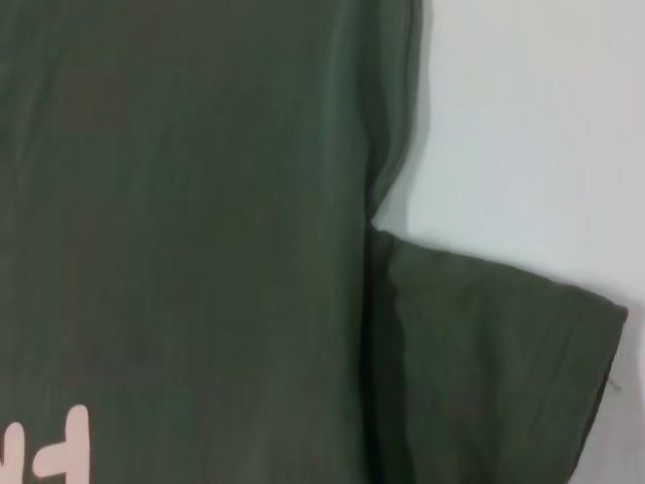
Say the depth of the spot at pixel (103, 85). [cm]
34.2 centimetres
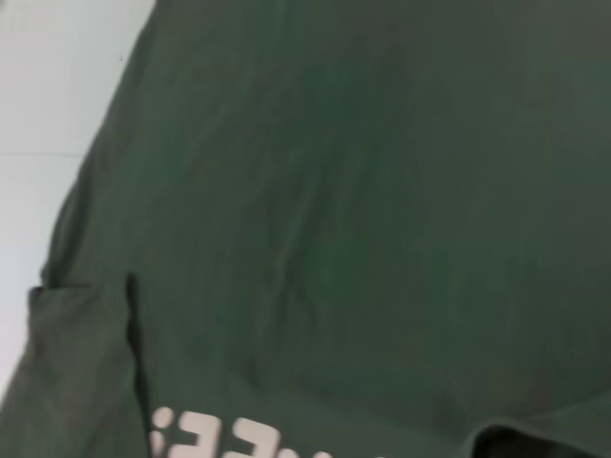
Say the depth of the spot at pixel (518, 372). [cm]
30.2 centimetres
